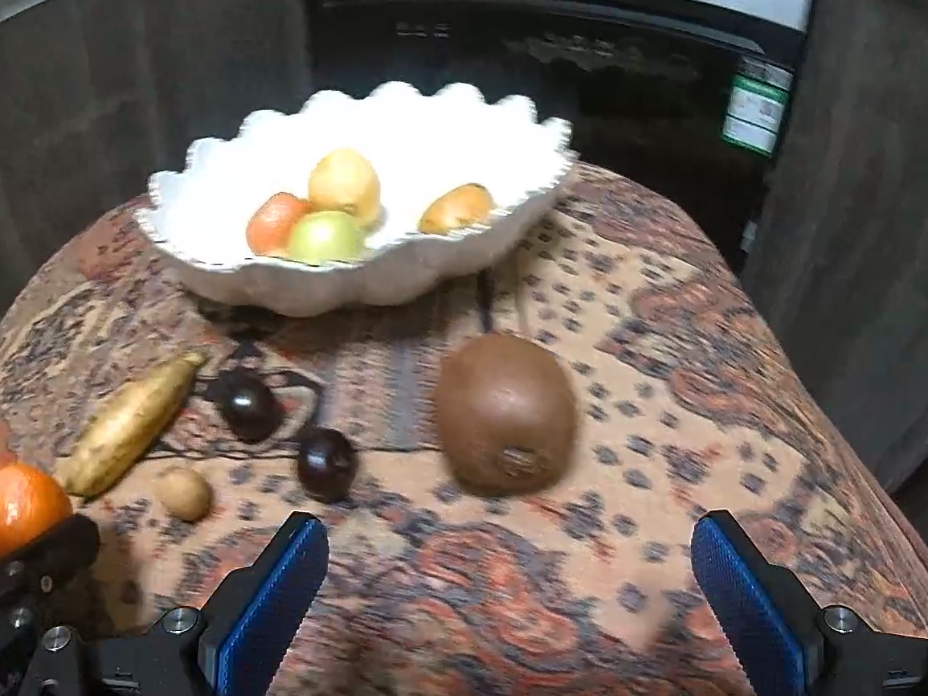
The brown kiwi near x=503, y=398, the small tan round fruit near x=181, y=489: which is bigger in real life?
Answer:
The brown kiwi.
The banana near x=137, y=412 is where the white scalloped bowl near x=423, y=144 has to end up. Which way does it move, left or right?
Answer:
Left.
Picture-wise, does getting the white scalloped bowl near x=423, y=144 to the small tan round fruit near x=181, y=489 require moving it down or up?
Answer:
Down.
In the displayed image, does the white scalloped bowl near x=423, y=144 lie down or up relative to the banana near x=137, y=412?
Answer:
Up.
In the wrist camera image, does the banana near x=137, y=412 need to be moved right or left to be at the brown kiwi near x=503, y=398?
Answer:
Right.
